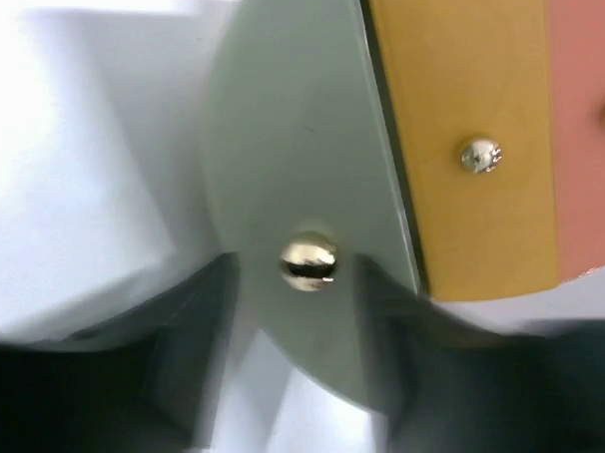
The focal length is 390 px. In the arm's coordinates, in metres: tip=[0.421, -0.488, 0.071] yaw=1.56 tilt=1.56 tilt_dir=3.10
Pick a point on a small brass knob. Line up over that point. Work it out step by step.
Small brass knob: pixel (307, 261)
Going straight down, the gripper lands at: (291, 262)
Error right in the picture ≈ -0.002 m
Error up in the picture ≈ -0.003 m
Picture right, in the arm's axes = (cos(yaw), sin(yaw)) = (cos(1.56), sin(1.56)) = (0.011, 1.000)
Picture up, in the arm's axes = (-sin(yaw), cos(yaw)) = (-1.000, 0.011)
Move = error right × picture right + error up × picture up = -0.002 × (0.011, 1.000) + (-0.003) × (-1.000, 0.011) = (0.003, -0.002) m
Target = tip + move = (0.421, -0.488) + (0.003, -0.002) = (0.424, -0.490) m
Length of the move = √(0.003² + (-0.002)²) = 0.004 m
Lined up to begin with (within 0.02 m)? 0.004 < 0.02, so yes
